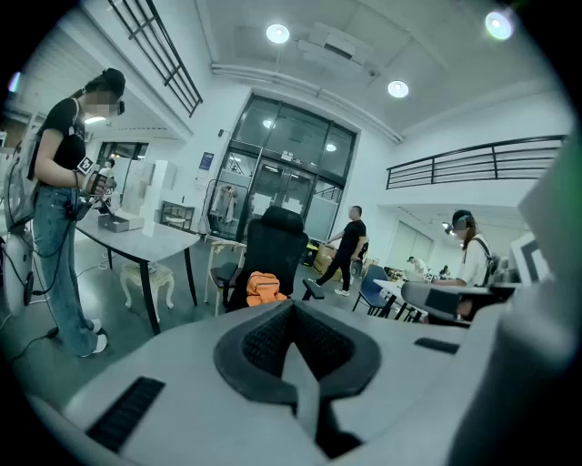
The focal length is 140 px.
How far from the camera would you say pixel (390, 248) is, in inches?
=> 167.6 inches
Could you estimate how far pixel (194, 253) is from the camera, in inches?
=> 91.3 inches
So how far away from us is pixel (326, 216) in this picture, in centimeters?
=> 409.0 centimeters
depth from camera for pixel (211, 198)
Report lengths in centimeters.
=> 318.4 centimeters
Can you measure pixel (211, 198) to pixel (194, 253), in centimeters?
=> 154.6 centimeters
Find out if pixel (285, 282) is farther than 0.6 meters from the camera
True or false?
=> true
